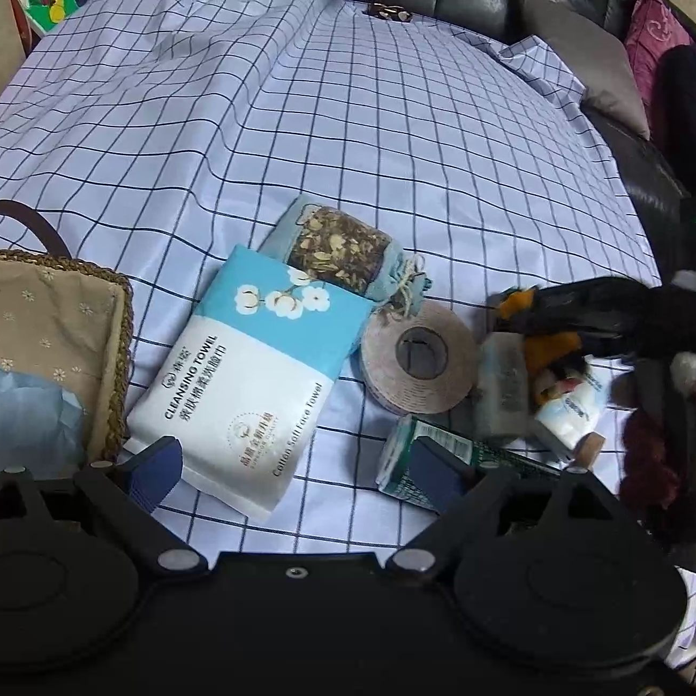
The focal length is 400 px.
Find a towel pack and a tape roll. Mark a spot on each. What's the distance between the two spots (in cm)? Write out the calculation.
Towel pack: pixel (251, 385), depth ≈ 22.1 cm
Tape roll: pixel (420, 356), depth ≈ 28.4 cm
Offset in the image plane ≈ 11.6 cm
Depth offset = 28.4 - 22.1 = 6.3 cm
Total distance = √(offset in the image plane² + depth offset²) = √(11.6² + 6.3²) = 13.2 cm
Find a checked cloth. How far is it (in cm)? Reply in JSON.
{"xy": [347, 134], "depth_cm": 36.0}
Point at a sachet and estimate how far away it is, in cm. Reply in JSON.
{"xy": [337, 251], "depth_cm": 28.1}
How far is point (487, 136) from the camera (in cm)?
39.6
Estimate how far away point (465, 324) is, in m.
0.304
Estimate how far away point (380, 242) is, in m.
0.281
